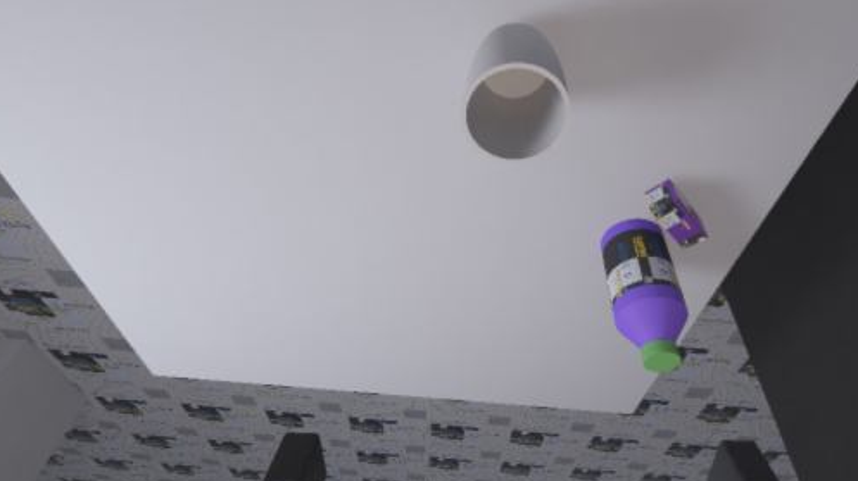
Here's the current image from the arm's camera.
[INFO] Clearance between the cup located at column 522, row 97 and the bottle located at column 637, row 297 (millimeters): 158 mm
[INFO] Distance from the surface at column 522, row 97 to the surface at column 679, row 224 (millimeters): 187 mm
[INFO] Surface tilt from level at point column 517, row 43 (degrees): 87 deg
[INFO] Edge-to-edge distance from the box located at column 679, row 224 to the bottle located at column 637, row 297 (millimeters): 11 mm
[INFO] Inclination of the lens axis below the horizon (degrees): 46 deg
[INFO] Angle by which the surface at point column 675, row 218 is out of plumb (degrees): 89 deg
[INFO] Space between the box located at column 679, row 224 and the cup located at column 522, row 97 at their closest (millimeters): 142 mm
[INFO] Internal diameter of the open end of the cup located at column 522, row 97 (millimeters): 66 mm
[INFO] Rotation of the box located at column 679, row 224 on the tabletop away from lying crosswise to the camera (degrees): 43 deg
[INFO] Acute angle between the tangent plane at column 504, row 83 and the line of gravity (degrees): 90 deg
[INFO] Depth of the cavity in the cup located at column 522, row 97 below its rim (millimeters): 79 mm
